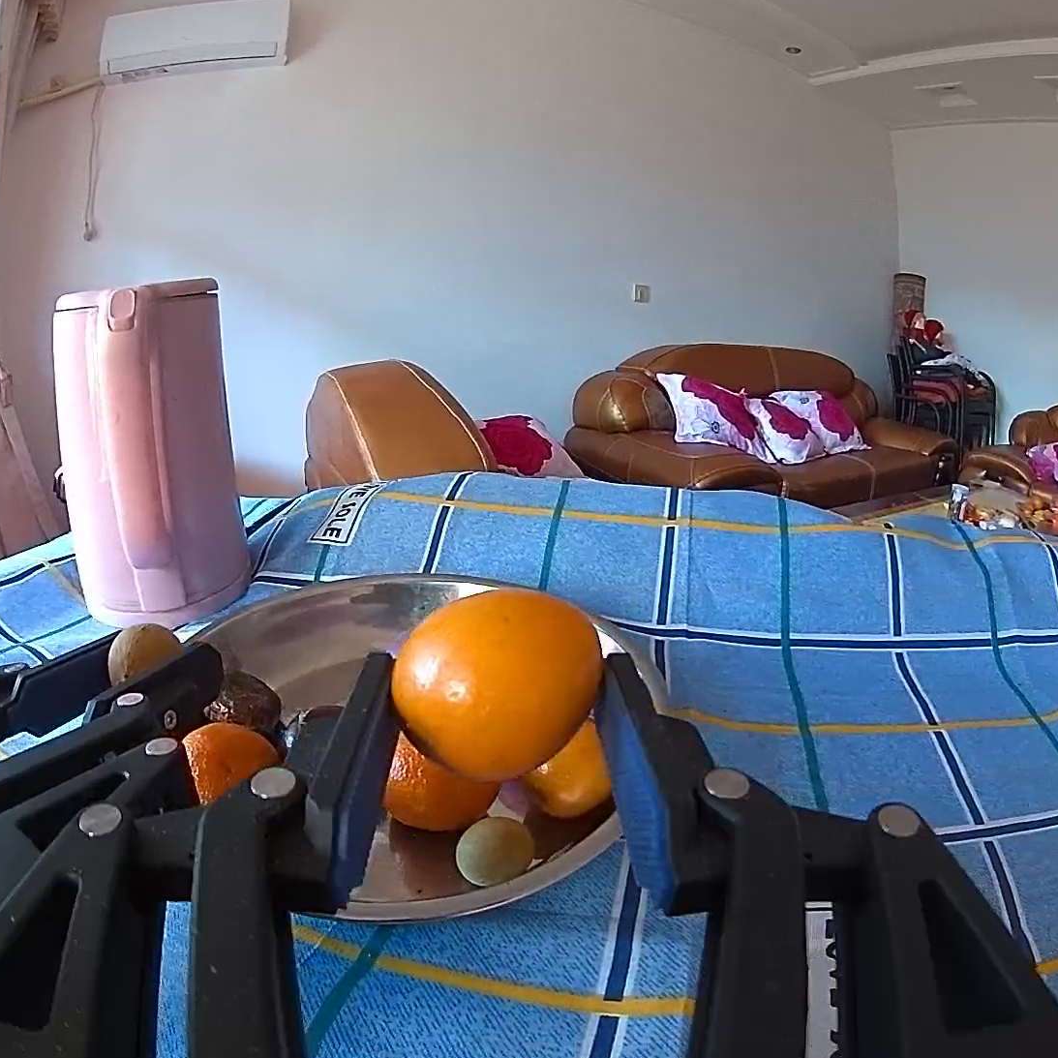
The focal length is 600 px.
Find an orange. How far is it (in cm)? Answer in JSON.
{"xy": [495, 680], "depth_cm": 9.5}
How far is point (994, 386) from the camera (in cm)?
287.9
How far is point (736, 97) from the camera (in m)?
2.64
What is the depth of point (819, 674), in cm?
29.4
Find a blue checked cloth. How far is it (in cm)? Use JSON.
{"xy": [957, 672], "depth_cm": 27.1}
